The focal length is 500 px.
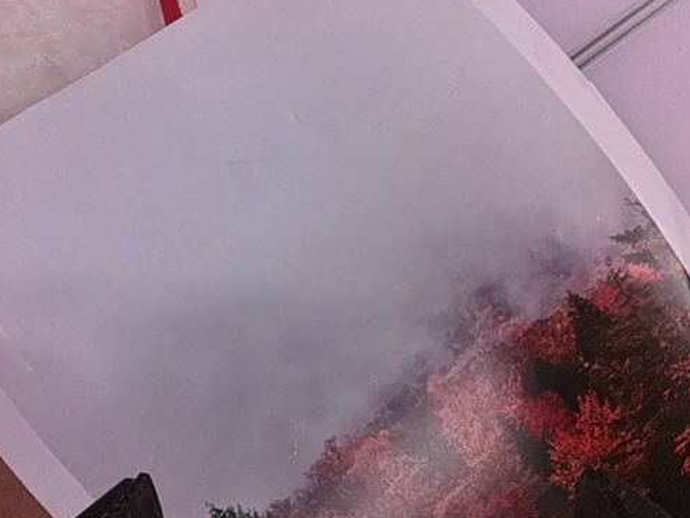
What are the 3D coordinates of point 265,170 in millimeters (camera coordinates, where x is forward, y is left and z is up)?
(220, 36, 40)

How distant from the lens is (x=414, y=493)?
197 millimetres

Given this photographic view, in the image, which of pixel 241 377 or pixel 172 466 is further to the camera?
pixel 241 377

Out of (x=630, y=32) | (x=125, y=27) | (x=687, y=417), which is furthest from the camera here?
(x=630, y=32)

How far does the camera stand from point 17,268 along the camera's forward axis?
174 millimetres

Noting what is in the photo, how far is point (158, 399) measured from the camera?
0.602ft

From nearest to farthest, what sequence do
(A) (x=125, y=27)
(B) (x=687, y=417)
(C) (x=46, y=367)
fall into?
(C) (x=46, y=367)
(B) (x=687, y=417)
(A) (x=125, y=27)

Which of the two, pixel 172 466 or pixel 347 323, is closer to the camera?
pixel 172 466

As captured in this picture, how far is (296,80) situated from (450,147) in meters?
0.08

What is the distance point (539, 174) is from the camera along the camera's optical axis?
0.698ft

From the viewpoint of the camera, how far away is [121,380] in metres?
0.18

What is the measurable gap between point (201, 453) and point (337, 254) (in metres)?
0.10

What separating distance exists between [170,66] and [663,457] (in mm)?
301

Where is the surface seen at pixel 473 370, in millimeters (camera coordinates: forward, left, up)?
(206, -54, -48)

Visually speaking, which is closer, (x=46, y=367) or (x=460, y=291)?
(x=46, y=367)

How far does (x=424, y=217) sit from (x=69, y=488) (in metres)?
0.18

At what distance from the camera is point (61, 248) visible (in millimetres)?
188

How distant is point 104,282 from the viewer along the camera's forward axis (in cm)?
19.2

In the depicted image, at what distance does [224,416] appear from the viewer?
19.4 centimetres

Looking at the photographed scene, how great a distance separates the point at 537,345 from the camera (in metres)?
0.20

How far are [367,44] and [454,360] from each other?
0.15 meters

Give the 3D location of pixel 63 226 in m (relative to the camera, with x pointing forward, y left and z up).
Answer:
(0.192, 0.120, 0.014)

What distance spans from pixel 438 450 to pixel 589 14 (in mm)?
752
